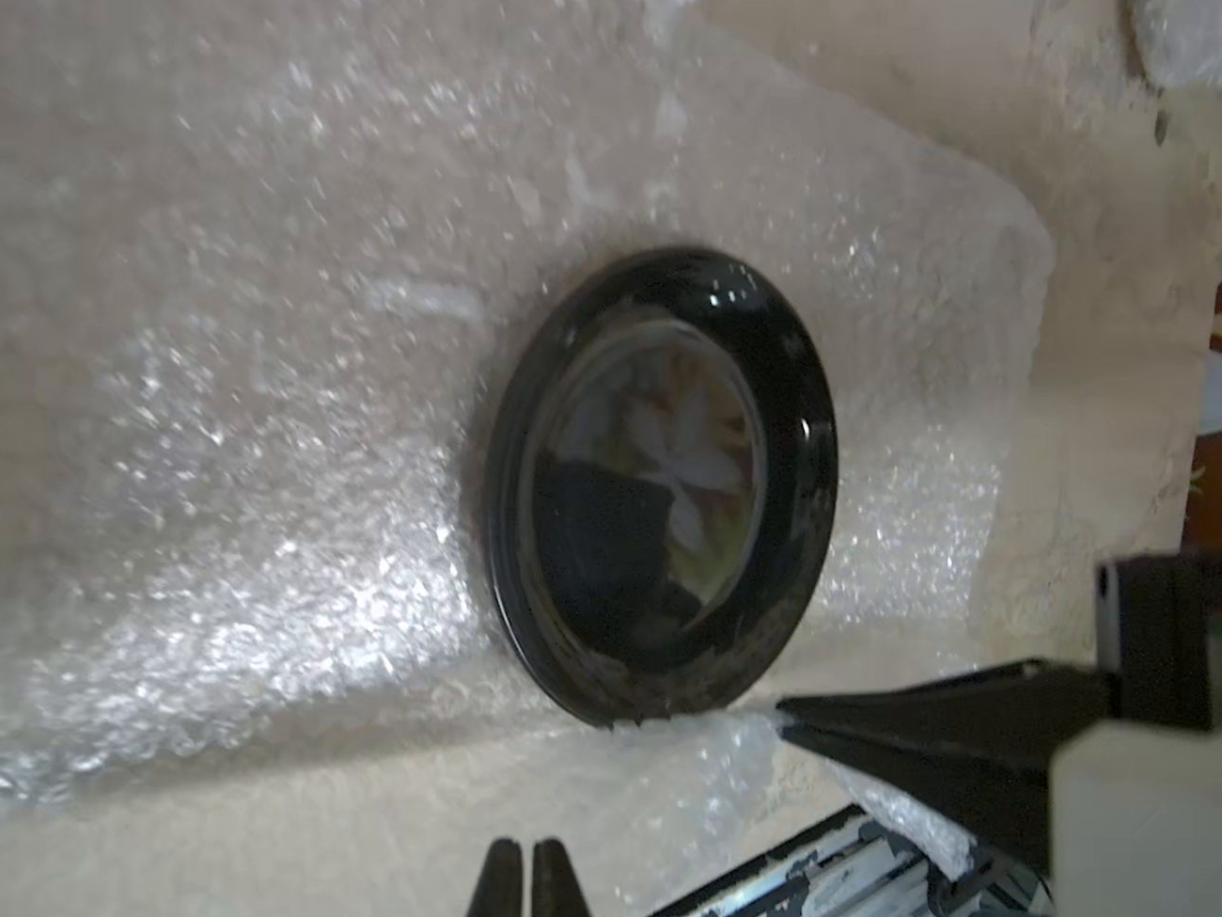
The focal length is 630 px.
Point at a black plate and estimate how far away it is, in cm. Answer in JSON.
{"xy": [662, 482], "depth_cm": 22.1}
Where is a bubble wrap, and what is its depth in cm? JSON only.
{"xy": [262, 452], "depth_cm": 16.3}
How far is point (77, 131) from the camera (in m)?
0.137
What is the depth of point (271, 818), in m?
0.177
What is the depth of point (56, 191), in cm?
13.7
